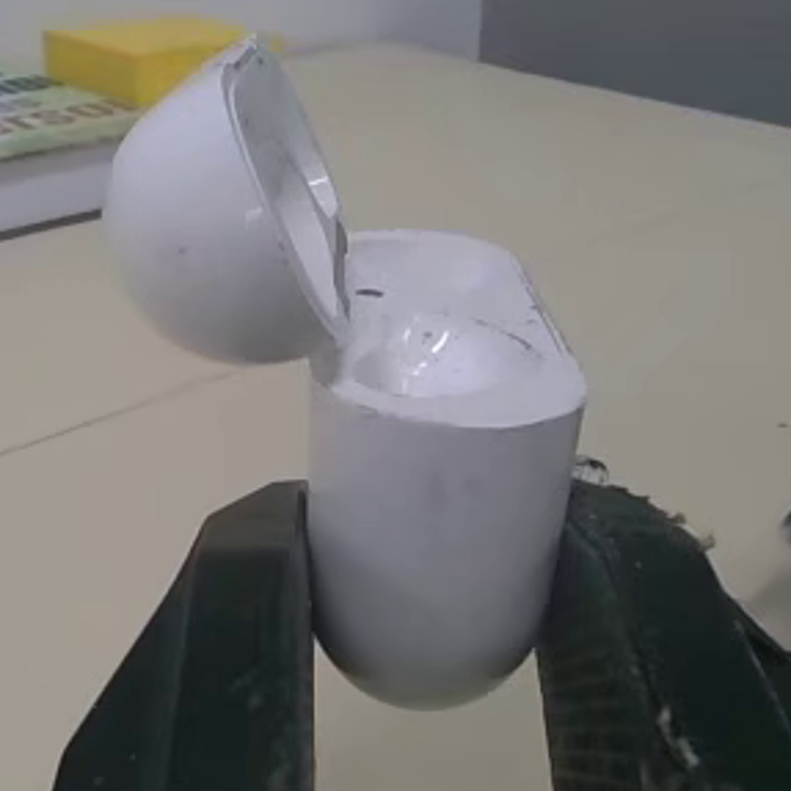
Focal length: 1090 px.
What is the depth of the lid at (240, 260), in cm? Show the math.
Physical size ≈ 2.1 cm
Opposite edges: (171, 93), (282, 360)
Size in the image = √((282 - 171)² + (360 - 93)²) = 289 px
Distance = focal length × physical size / size in the image = 1090 × 2.1 / 289 = 7.9 cm
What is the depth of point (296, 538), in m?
0.082
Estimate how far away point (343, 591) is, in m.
0.083
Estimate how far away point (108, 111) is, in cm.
51.4
